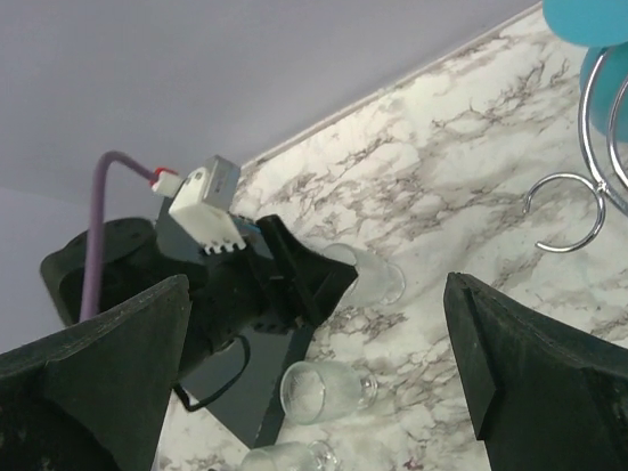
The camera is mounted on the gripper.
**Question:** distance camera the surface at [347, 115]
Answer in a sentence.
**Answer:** The surface at [347, 115] is at a depth of 698mm.

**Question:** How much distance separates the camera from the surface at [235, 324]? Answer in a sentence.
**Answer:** The surface at [235, 324] lies at roughly 348mm from the camera.

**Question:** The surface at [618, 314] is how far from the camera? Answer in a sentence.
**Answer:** The surface at [618, 314] has a depth from the camera of 415mm.

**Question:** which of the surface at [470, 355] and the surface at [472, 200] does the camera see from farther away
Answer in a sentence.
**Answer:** Between the surface at [472, 200] and the surface at [470, 355], the one that lies farther from the camera is the surface at [472, 200].

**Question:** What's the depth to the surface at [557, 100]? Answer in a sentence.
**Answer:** From the viewpoint of this photo, the surface at [557, 100] is 492mm away.

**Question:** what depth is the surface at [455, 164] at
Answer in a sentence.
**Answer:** The range from the camera to the surface at [455, 164] is 560mm.

